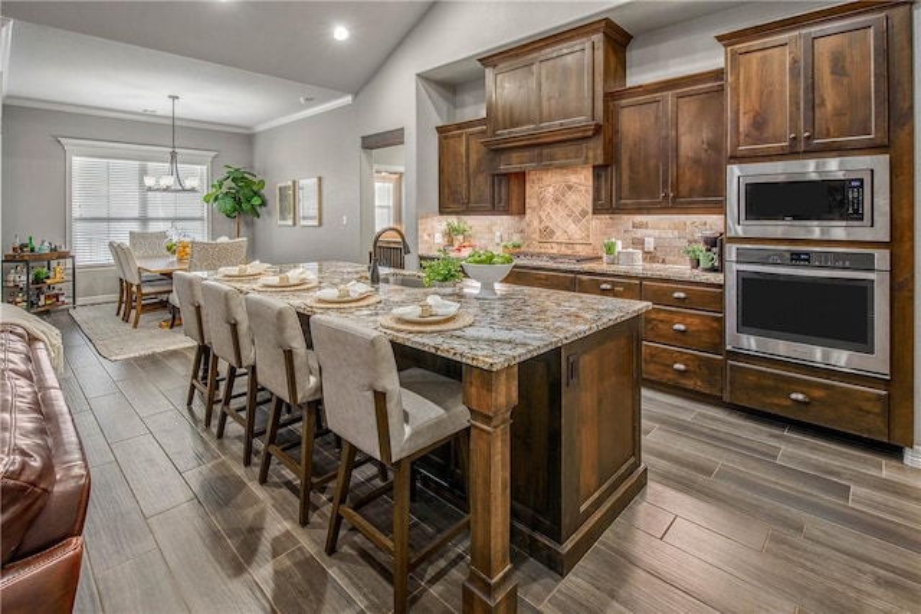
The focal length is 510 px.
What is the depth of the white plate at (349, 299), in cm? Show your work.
Edge pixels: (315, 297), (375, 297)
Actual size ≈ 28.5 cm
Size in pixels = 375 - 315 = 60 px
Distance from the camera = focal length · actual size / size in pixels = 510 · 28.5 / 60 = 242.2 cm
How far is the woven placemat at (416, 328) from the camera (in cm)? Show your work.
Edge pixels: (379, 325), (473, 321)
Actual size ≈ 35.9 cm
Size in pixels = √((473 - 379)² + (325 - 321)²) = 94 px
Distance from the camera = focal length · actual size / size in pixels = 510 · 35.9 / 94 = 194.8 cm
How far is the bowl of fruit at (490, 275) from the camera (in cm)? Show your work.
Edge pixels: (461, 265), (514, 265)
Actual size ≈ 25.6 cm
Size in pixels = 514 - 461 = 53 px
Distance from the camera = focal length · actual size / size in pixels = 510 · 25.6 / 53 = 246.3 cm
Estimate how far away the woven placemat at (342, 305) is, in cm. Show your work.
Edge pixels: (306, 304), (381, 300)
Actual size ≈ 35.9 cm
Size in pixels = √((381 - 306)² + (304 - 300)²) = 75 px
Distance from the camera = focal length · actual size / size in pixels = 510 · 35.9 / 75 = 244.1 cm
